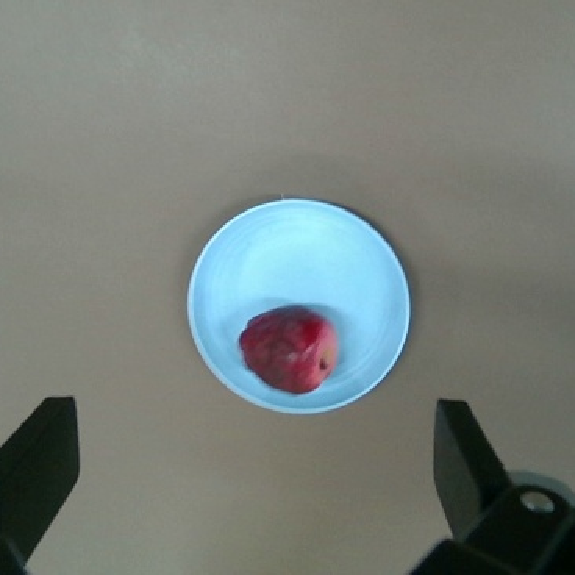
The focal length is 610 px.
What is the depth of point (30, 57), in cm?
55.3
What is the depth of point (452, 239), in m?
0.544
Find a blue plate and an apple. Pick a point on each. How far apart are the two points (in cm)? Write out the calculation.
Blue plate: pixel (297, 257), depth: about 55.5 cm
Apple: pixel (291, 347), depth: about 51.3 cm
Offset in the image plane: about 7.3 cm
Depth offset = 55.5 - 51.3 = 4.2 cm
Total distance = sqrt(offset in the image plane^2 + depth offset^2) = sqrt(7.3^2 + 4.2^2) = 8.4 cm
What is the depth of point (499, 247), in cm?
54.1
